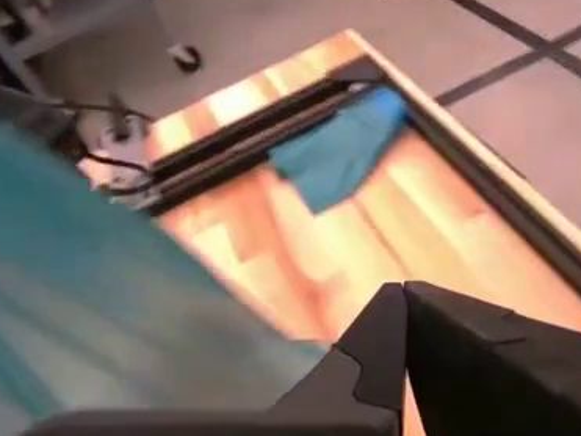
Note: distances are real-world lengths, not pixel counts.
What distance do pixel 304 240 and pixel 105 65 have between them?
100.97 inches

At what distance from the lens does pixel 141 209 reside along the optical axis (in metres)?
0.574

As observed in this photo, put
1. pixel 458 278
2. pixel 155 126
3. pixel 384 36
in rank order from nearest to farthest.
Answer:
1. pixel 458 278
2. pixel 155 126
3. pixel 384 36

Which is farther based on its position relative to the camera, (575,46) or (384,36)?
(384,36)

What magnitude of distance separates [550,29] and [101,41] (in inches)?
93.14

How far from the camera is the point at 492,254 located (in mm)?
412

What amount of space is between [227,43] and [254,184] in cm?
211.6

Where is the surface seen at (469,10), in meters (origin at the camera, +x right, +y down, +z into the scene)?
(0.771, -0.896, 2.089)

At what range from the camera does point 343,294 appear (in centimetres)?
43.9

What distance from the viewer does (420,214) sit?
46.6 cm

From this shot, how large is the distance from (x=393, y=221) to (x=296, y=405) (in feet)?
1.388

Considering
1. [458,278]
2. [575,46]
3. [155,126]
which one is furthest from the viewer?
[575,46]

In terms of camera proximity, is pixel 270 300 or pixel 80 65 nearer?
pixel 270 300

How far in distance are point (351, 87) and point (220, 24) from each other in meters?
2.284

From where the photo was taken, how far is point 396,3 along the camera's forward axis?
229.3cm

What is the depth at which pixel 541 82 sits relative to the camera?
1.671 m

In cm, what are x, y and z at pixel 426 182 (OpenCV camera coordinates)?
(13.6, -3.5, 48.9)

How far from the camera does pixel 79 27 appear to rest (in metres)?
2.205

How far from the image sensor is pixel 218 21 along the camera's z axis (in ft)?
8.895

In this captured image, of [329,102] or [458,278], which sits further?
[329,102]

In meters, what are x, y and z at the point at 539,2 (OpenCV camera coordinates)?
(1.030, -0.893, 1.965)

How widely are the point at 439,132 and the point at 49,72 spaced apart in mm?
2844

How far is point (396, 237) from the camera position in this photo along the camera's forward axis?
1.502 feet
